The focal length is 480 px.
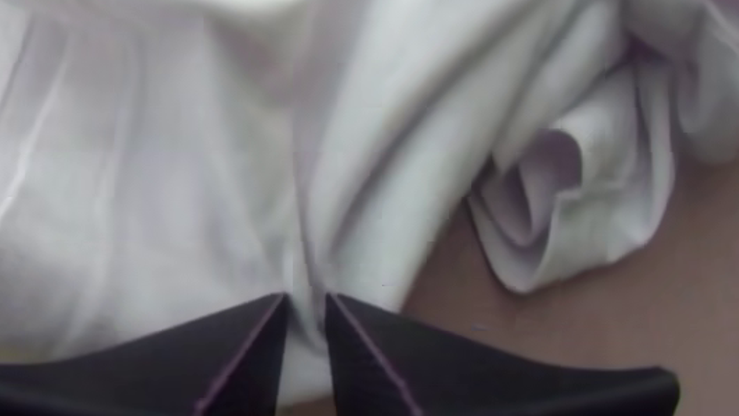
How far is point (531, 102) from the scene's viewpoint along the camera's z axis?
0.126 meters

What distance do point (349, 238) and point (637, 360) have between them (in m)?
0.149

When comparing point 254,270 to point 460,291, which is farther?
point 460,291

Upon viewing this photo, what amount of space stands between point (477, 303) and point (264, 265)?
0.072 meters

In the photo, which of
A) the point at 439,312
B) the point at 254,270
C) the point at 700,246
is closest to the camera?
the point at 254,270

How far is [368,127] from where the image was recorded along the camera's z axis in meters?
0.112

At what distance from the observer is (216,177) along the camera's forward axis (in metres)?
0.111

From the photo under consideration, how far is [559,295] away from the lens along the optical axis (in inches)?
6.28

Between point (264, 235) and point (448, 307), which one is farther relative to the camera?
point (448, 307)

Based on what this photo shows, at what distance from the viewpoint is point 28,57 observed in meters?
0.104

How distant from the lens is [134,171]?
0.358 ft

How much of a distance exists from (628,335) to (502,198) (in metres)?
0.090

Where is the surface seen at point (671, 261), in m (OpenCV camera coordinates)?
(0.134, 0.025, 0.181)

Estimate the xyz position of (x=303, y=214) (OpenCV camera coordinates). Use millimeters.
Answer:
(-16, 2, 113)

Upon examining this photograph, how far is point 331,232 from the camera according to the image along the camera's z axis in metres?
0.111

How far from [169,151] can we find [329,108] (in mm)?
41

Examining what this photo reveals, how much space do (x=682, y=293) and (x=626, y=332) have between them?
0.042 m

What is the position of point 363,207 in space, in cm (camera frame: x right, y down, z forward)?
(-0.1, 0.0, 11.4)

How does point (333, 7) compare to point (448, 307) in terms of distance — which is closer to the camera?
point (333, 7)

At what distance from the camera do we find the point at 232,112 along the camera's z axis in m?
0.112

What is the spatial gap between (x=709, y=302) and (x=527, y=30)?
0.175 metres

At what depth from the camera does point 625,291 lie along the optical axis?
6.73 inches

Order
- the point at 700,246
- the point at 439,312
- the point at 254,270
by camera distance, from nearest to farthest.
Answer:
1. the point at 254,270
2. the point at 439,312
3. the point at 700,246
